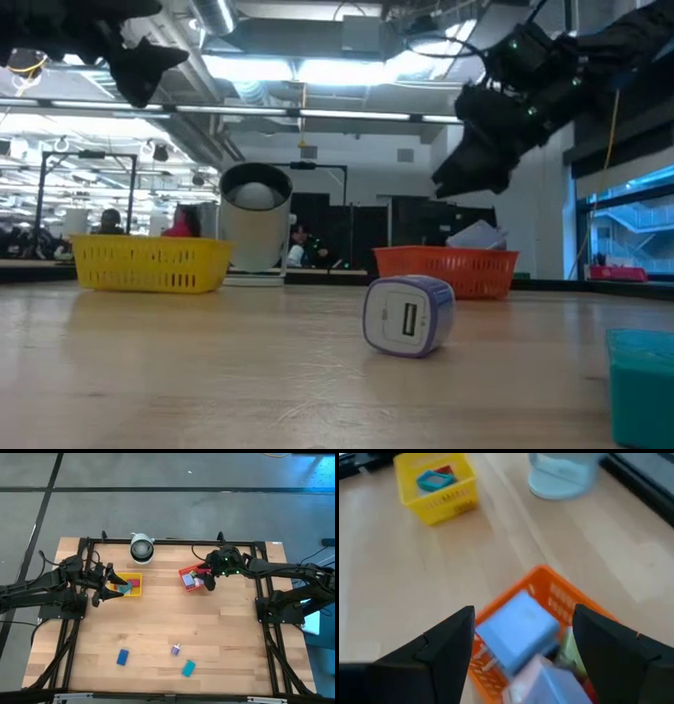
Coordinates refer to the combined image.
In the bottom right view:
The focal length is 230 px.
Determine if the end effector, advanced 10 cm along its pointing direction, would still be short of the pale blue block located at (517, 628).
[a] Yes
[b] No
[b]
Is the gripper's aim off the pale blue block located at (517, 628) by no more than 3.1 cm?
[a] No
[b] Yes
[a]
